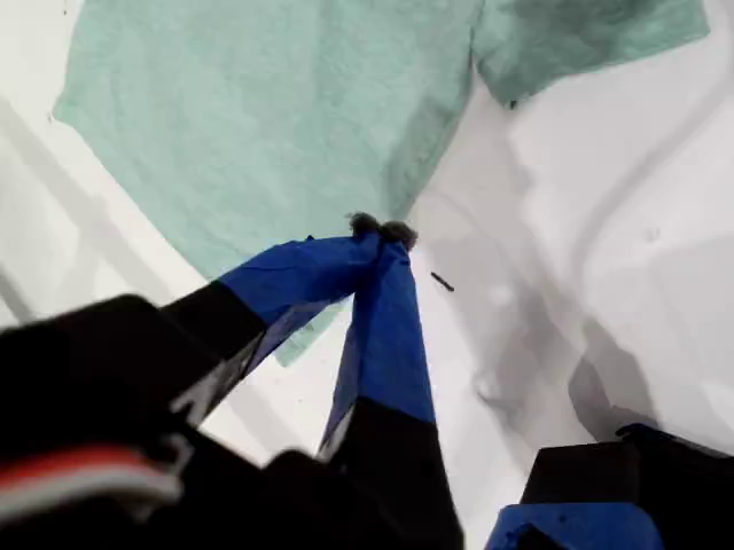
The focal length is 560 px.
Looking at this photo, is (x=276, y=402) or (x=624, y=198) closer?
(x=624, y=198)

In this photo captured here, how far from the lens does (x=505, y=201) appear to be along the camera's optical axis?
0.269 metres

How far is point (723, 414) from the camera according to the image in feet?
0.822

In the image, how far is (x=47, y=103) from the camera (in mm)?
443

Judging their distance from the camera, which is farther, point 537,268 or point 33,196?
point 33,196

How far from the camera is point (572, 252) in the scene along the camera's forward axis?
261mm

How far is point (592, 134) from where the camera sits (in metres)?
0.245

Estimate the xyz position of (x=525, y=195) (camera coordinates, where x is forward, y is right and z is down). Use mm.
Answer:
(264, 77, -38)

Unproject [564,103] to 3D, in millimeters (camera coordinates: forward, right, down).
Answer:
(247, 88, -75)

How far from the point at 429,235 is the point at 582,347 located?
0.301 feet

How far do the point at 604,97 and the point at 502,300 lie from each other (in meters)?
0.104

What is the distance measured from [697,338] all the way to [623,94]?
110 millimetres

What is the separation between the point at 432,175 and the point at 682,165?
0.353 ft

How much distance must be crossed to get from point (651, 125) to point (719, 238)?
54 mm

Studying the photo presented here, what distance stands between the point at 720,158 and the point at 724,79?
0.030 metres

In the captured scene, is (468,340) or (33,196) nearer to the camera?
(468,340)

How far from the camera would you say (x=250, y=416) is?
15.33 inches

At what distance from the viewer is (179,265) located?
42.2cm

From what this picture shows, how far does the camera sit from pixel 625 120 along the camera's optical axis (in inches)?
9.33

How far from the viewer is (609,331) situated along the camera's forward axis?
0.264 metres

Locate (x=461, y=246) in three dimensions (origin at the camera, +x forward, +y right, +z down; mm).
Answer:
(285, 50, -15)
